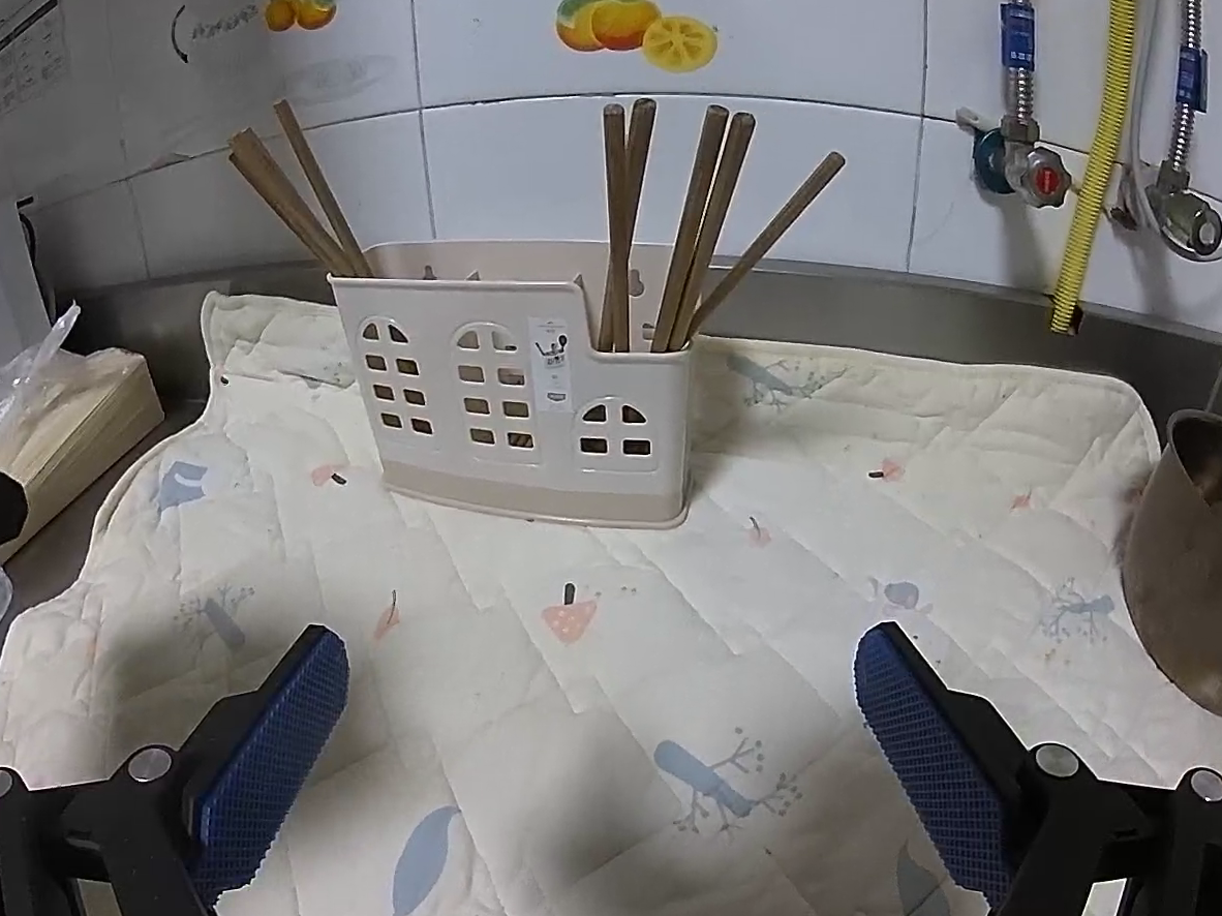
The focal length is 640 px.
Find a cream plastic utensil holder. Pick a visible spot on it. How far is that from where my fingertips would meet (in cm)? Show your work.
Where the fingertips would meet: pixel (602, 628), depth ≈ 12.9 cm
Cream plastic utensil holder: pixel (492, 400), depth ≈ 32.5 cm
Ahead = object depth − fingertip depth = 32.5 − 12.9 = 19.6 cm
Right of the fingertips ≈ -5.5 cm
Down from the fingertips ≈ -6.3 cm
Straight-line distance = √(ahead² + right² + down²) = √(19.6² + (-5.5)² + (-6.3)²) = 21.3 cm
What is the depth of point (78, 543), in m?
0.359
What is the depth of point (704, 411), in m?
0.415
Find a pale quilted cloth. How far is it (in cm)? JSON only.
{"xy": [601, 760], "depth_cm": 23.5}
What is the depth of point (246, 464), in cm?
40.8
